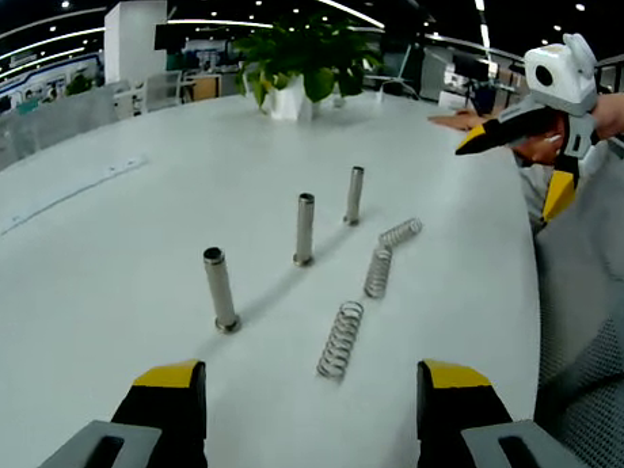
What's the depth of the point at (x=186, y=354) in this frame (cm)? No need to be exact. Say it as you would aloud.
fifteen centimetres
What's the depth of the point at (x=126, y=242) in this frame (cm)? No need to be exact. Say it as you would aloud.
twenty-three centimetres
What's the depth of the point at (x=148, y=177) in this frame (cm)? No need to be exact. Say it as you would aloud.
thirty-seven centimetres
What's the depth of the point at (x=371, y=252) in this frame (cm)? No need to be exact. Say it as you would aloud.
twenty-five centimetres
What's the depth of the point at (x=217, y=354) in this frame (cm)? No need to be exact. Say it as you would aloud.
fifteen centimetres
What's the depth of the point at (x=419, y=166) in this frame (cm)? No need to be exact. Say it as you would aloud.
forty-six centimetres
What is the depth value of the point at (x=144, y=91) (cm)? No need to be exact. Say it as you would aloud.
two hundred thirty-four centimetres
